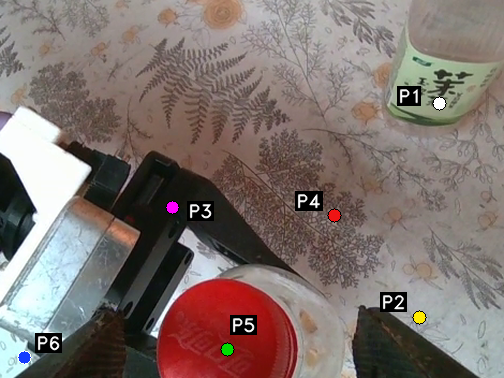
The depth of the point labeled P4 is 34 cm.
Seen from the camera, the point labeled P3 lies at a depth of 19 cm.
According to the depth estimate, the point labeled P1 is 29 cm from the camera.
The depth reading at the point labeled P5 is 9 cm.
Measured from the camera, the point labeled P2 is 31 cm away.
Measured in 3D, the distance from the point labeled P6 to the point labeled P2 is 32 cm.
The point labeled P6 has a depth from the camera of 35 cm.
